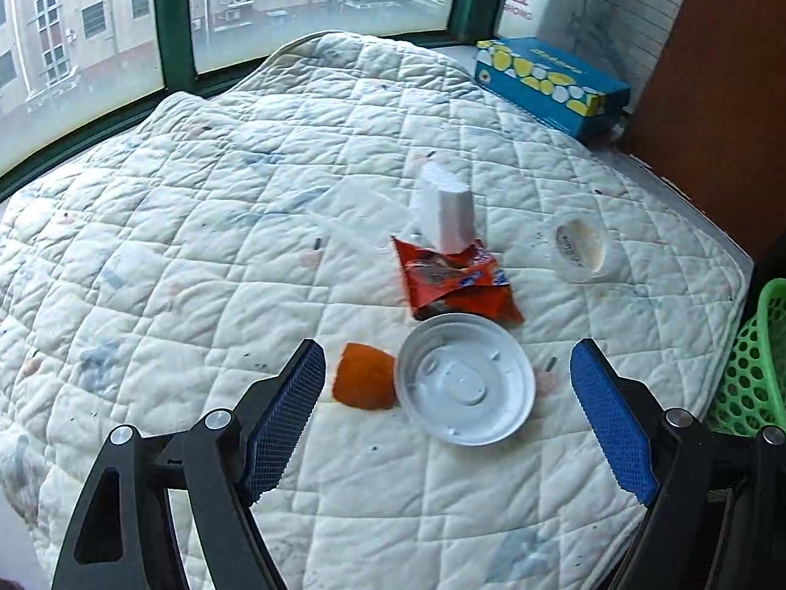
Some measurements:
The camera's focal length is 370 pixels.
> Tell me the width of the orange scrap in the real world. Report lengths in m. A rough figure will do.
The true width of the orange scrap is 0.04 metres.
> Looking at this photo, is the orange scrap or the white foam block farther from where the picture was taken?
Of the orange scrap and the white foam block, the one sitting further away is the white foam block.
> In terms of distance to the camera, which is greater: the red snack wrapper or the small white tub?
Between the red snack wrapper and the small white tub, the greater distance from the camera belongs to the small white tub.
